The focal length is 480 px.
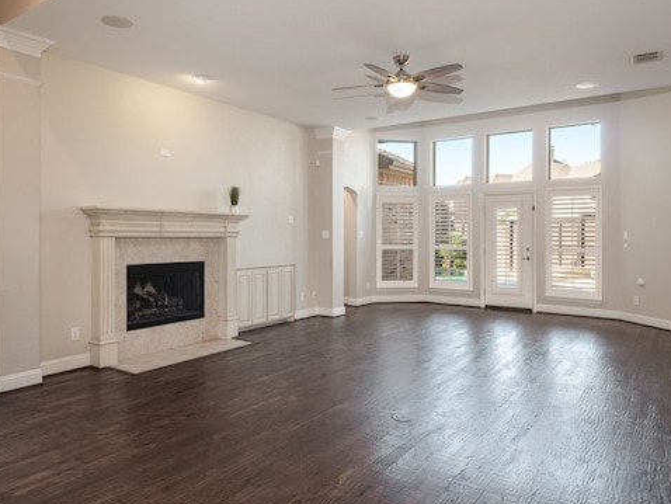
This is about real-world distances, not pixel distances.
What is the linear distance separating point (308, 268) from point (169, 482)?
530 centimetres

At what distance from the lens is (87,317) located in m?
4.88

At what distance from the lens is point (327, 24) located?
3809 mm

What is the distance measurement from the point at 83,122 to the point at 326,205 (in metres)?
3.90

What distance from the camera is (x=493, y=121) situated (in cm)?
856

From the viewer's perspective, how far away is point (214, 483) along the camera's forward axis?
265 centimetres

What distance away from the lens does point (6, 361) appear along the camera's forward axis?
411cm

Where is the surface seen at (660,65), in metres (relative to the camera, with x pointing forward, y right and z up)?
(4.75, 3.25, 1.87)

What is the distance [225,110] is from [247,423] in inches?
170

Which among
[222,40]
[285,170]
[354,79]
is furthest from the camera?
[285,170]

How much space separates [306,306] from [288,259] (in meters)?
0.91

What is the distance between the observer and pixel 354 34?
13.1ft

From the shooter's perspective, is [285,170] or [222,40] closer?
[222,40]

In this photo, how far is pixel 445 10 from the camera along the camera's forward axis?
3587 millimetres

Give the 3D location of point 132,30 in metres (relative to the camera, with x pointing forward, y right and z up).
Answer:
(3.97, -1.72, 1.88)

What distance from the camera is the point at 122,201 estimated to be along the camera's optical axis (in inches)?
203

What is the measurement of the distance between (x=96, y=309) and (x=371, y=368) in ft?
9.42

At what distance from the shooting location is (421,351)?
5.52 m

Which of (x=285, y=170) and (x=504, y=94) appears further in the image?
(x=285, y=170)

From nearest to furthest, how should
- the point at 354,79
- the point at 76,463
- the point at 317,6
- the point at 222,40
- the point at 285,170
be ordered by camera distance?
the point at 76,463
the point at 317,6
the point at 222,40
the point at 354,79
the point at 285,170

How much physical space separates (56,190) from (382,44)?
11.1 ft

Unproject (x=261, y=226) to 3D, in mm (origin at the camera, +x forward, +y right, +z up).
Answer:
(6960, -1081, 376)

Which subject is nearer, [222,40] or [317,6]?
[317,6]
